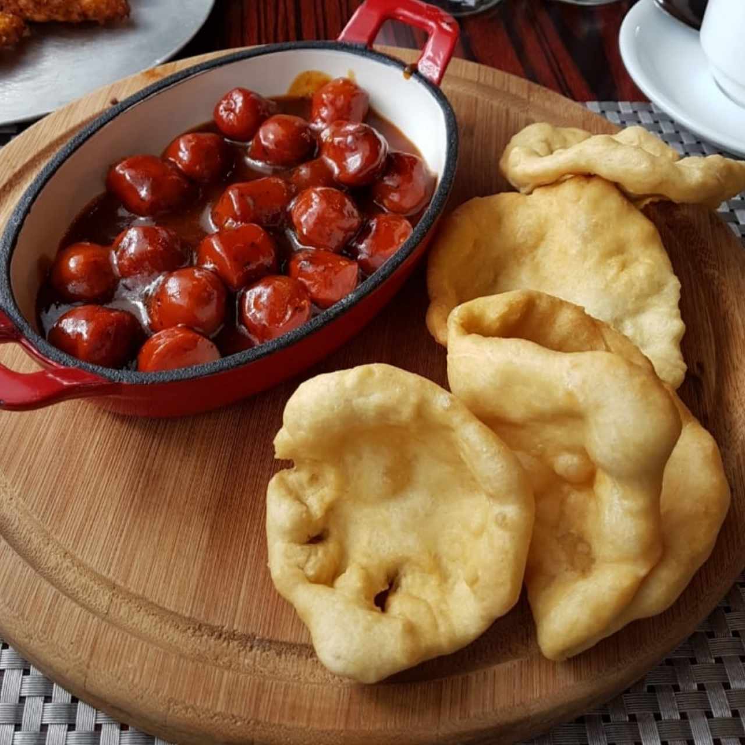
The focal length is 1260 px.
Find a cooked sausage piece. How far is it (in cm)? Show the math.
Pixel: (98, 335)
Endpoints: (49, 329), (141, 340)
Span in pixels = √((141 - 49)² + (340 - 329)²) = 93 px
Physical span ≈ 2.9 cm
Distance = focal length · physical span / span in pixels = 1260 · 2.9 / 93 = 39.3 cm
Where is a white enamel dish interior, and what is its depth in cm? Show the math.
Pixel: (198, 109)
Endpoints: (22, 226), (398, 68)
Span in pixels = √((398 - 22)² + (226 - 68)²) = 408 px
Physical span ≈ 15.0 cm
Distance = focal length · physical span / span in pixels = 1260 · 15.0 / 408 = 46.3 cm
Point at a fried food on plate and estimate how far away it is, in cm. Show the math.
Pixel: (591, 461)
Endpoints: (519, 291), (653, 613)
Span in pixels = √((653 - 519)² + (613 - 291)²) = 349 px
Physical span ≈ 9.9 cm
Distance = focal length · physical span / span in pixels = 1260 · 9.9 / 349 = 35.7 cm
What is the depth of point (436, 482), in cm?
37.0
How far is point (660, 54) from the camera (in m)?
0.545
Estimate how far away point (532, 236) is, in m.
0.438
